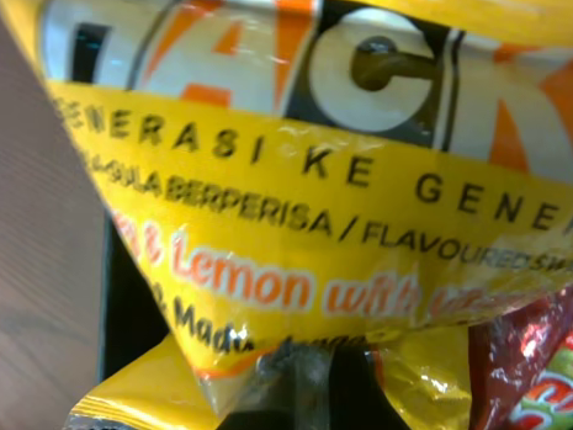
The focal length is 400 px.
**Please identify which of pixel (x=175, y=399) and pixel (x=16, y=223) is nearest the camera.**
Pixel (x=175, y=399) is nearer the lens.

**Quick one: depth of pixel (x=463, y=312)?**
I'd estimate 7.9 cm.

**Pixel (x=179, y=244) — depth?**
Looks like 7.3 cm.

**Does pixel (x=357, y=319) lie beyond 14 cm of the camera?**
Nope.

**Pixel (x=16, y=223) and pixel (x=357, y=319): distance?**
Looks like 24.8 cm.

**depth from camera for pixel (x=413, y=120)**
Close to 6.6 cm.

